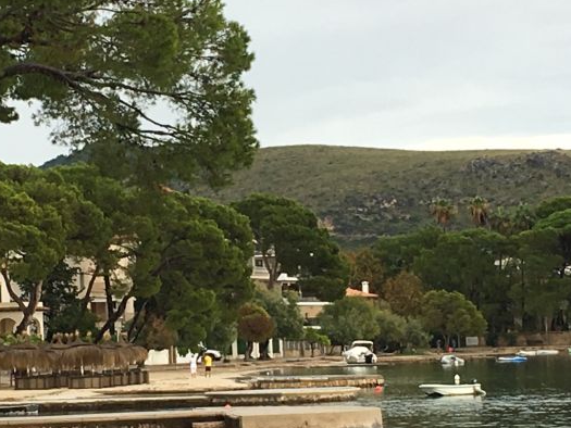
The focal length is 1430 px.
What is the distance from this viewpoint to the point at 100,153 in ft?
70.4

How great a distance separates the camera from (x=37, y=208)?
73.9 meters

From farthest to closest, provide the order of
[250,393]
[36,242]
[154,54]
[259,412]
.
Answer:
[36,242], [250,393], [259,412], [154,54]

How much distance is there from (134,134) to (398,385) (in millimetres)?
59690

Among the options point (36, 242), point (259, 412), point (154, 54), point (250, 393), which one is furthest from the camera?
point (36, 242)

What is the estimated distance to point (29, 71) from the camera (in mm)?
19975

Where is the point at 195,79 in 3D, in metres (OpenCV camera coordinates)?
(-1.31, -1.96, 20.71)

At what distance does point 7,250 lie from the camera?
71.6m

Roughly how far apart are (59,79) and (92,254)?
194 ft

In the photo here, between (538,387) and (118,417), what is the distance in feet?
124

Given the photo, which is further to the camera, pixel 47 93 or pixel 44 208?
pixel 44 208

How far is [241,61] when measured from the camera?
20.8 meters

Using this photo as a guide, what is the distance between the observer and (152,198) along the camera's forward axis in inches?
848

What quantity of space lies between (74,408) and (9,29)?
110 feet

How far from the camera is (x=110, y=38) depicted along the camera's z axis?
63.6ft

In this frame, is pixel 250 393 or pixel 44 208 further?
pixel 44 208

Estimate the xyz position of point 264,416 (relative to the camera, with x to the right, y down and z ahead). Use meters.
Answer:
(-0.62, 6.04, 42.69)

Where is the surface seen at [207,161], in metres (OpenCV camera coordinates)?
(-1.15, -0.78, 20.96)

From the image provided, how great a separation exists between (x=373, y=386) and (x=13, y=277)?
19.2m

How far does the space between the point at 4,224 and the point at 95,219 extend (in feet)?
23.9

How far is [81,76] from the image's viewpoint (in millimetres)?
19766

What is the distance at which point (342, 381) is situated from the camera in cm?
7288
